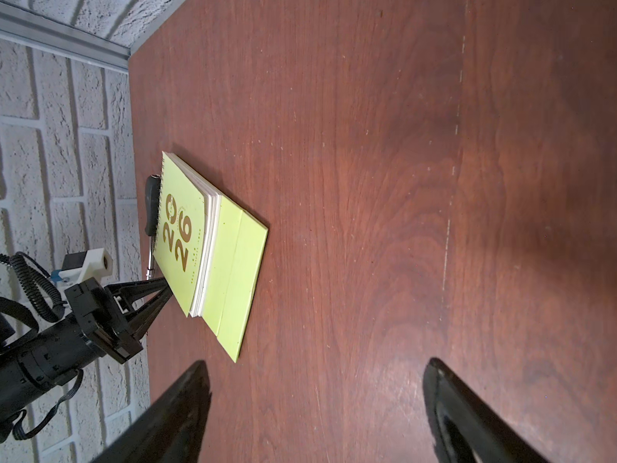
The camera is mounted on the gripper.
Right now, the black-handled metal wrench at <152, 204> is 37.6 centimetres from the gripper tips.
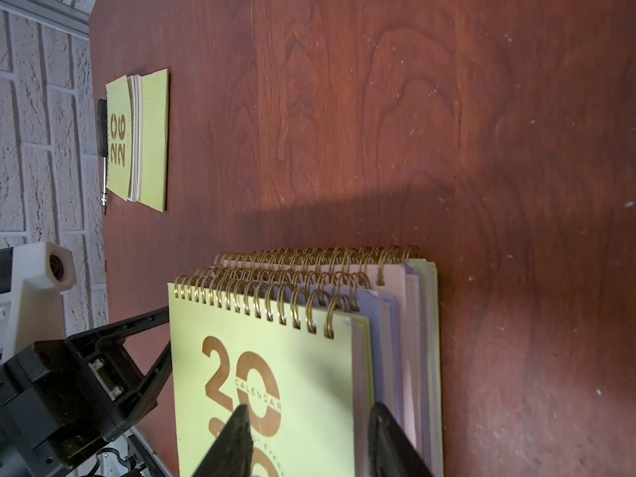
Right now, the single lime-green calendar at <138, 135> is 41.9 centimetres from the gripper tips.
